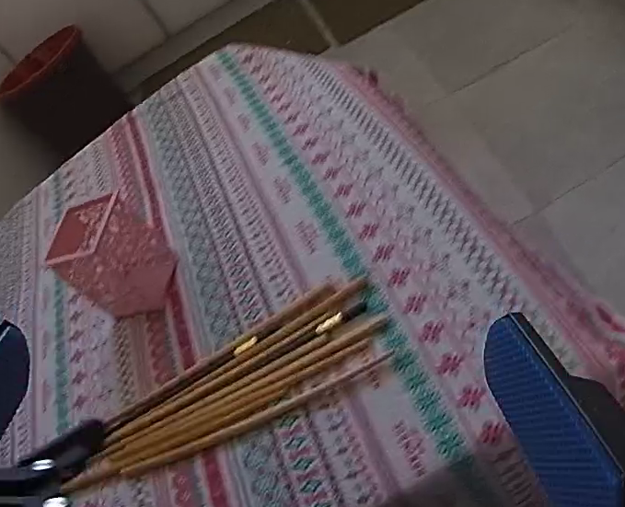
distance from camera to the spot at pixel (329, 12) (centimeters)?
Approx. 123.8 centimeters
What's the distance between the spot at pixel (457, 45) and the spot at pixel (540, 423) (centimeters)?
Approx. 97.7 centimeters
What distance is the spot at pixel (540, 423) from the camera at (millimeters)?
Approx. 94 millimeters
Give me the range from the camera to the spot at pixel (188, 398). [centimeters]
Approx. 43.9 centimeters
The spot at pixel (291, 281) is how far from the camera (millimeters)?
Approx. 470 millimeters
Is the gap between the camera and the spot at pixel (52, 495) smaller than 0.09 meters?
No
